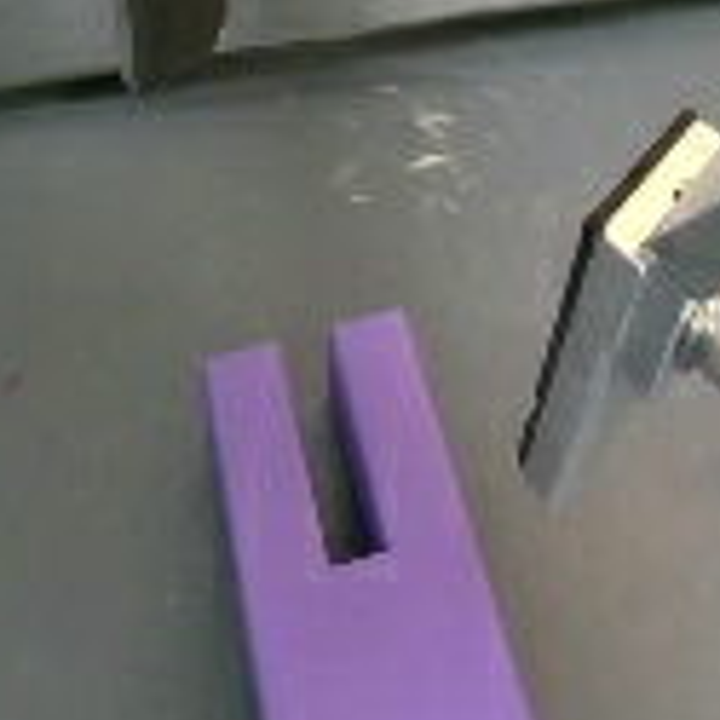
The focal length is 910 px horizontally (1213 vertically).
Are the camera and the spot at (699, 290) less than 80 millimeters apart? Format: JSON

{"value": false}

From where this photo was taken, how far away is the spot at (72, 112)? [mm] Format: JSON

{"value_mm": 294}

For this image, is the spot at (262, 141) less than 700 millimeters away from the camera? Format: JSON

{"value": true}

Checking: how far is the spot at (383, 550) from my camera right now? [mm] Format: JSON

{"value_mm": 201}

Is the spot at (2, 72) nearer the camera than the spot at (83, 555) is? Format: JSON

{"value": false}

what's the real distance the spot at (699, 290) to the spot at (705, 711)
[mm] Format: JSON

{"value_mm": 123}

Does the spot at (705, 711) sit beyond the 400 millimeters mark from the camera? Format: JSON

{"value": false}

